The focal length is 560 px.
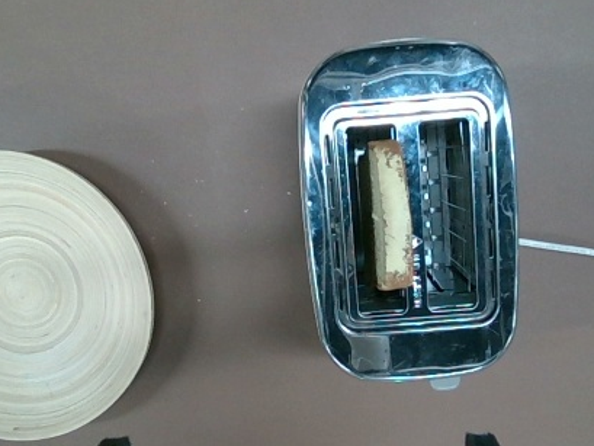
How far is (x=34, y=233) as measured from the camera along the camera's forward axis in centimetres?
60.0

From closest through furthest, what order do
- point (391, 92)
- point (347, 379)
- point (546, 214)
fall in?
point (391, 92) → point (546, 214) → point (347, 379)

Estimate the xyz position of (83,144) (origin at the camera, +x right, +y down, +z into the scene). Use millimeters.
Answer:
(-221, -81, 604)

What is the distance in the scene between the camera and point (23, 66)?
0.600 meters

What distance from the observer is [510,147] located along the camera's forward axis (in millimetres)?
392

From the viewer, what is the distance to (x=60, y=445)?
0.644 metres

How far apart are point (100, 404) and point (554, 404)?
1.586 ft

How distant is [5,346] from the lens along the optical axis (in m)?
0.620

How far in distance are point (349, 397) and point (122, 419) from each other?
10.02 inches

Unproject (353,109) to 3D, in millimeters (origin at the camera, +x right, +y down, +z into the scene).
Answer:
(40, -79, 395)

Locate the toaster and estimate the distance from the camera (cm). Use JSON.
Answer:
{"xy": [326, 240], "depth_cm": 41.1}

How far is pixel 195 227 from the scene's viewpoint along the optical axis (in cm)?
60.3

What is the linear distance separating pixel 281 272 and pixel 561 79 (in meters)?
0.348

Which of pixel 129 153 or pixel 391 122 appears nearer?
pixel 391 122

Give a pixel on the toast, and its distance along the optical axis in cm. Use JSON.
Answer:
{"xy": [389, 215], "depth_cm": 37.0}

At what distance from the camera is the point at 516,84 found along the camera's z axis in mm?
556

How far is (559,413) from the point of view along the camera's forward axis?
0.588 m

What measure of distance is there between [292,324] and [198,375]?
0.120 metres

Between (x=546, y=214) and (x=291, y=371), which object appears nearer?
(x=546, y=214)
